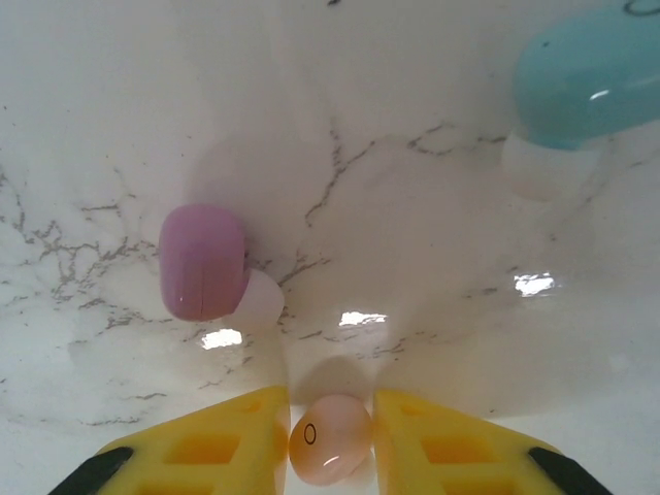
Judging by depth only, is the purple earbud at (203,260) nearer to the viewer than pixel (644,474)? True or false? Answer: true
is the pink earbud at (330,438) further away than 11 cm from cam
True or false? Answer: false
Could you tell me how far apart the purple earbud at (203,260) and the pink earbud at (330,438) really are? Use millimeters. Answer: Estimated: 47 mm.
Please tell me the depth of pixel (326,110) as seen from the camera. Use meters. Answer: It's roughly 0.064 m from the lens.
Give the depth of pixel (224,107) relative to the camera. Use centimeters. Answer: About 6.6 cm from the camera.
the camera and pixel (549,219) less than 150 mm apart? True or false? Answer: true
